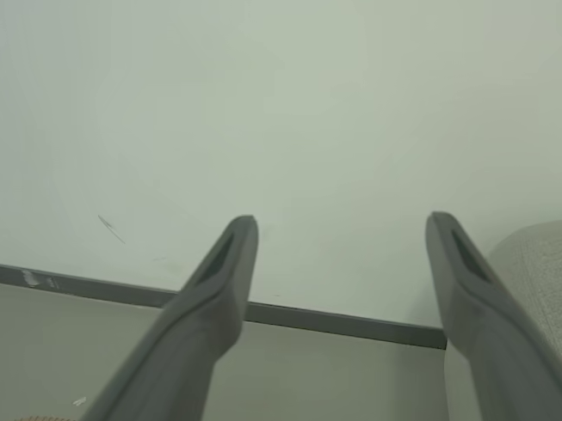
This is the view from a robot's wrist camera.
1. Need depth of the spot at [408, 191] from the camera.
Seen from the camera, the spot at [408, 191] lies at a depth of 533 millimetres.
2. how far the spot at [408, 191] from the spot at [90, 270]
The actual distance between the spot at [408, 191] and the spot at [90, 270] is close to 579 millimetres.
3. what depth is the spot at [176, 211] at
The estimated depth of the spot at [176, 211] from the camera is 659 millimetres.
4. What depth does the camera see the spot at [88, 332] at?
The spot at [88, 332] is at a depth of 752 millimetres.
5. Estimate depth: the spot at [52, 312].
The distance from the camera to the spot at [52, 312] is 795 millimetres.
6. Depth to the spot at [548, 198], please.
The spot at [548, 198] lies at roughly 483 millimetres from the camera.
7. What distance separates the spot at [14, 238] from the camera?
From the lens, the spot at [14, 238] is about 795 millimetres away.
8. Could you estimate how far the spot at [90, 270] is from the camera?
In camera coordinates, the spot at [90, 270] has a depth of 791 millimetres.
